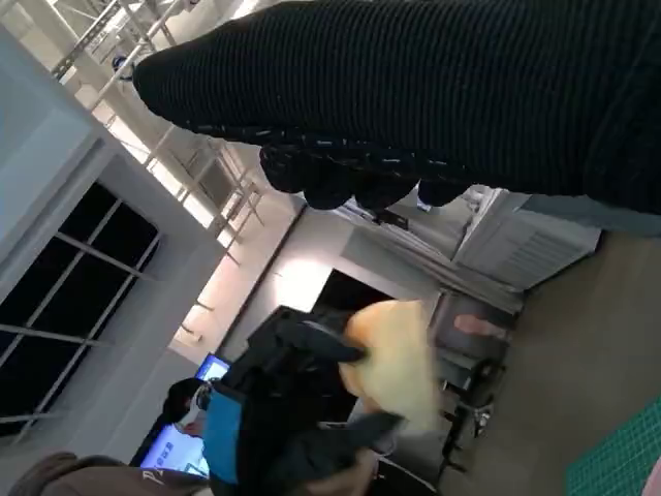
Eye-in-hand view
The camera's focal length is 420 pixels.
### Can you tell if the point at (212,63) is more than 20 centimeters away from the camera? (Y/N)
N.

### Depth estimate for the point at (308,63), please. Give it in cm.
7.5 centimeters.

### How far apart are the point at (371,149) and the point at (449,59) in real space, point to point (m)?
0.020 meters.

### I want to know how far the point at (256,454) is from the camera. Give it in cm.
21.8 centimeters.

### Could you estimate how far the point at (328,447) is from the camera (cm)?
21.3 centimeters.

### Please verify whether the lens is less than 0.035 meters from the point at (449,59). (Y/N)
N.

